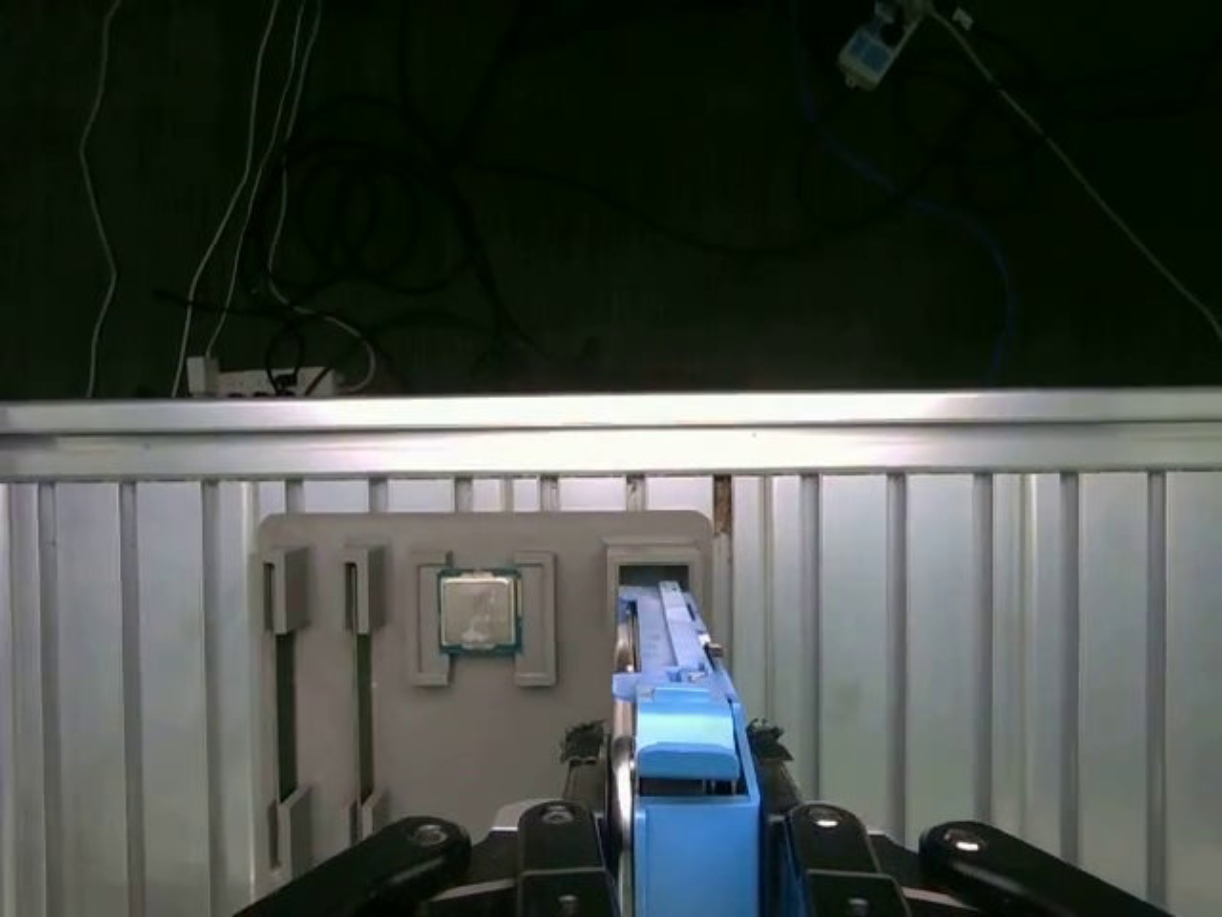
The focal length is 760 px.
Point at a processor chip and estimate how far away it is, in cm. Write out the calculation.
Position in the image: (478, 600)
Endpoints: (479, 572), (479, 652)
Span in the image = 652 - 572 = 80 px
True span ≈ 3.5 cm
Distance from the camera = focal length × true span / span in the image = 760 × 3.5 / 80 = 33.2 cm
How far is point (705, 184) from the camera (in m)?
1.16
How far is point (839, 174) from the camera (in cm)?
115.8
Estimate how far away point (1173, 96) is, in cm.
115.0
